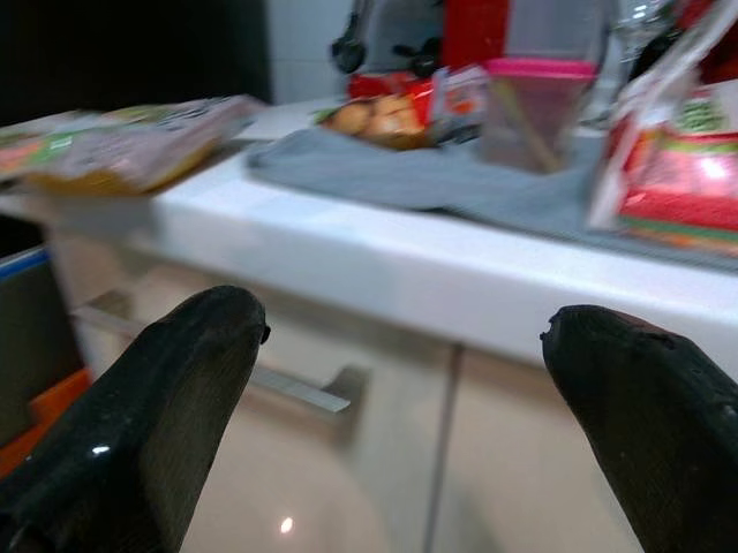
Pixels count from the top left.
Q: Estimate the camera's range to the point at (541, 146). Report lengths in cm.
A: About 28.3 centimetres.
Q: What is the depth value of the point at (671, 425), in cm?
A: About 6.6 centimetres.
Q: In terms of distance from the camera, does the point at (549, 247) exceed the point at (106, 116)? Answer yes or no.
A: No.
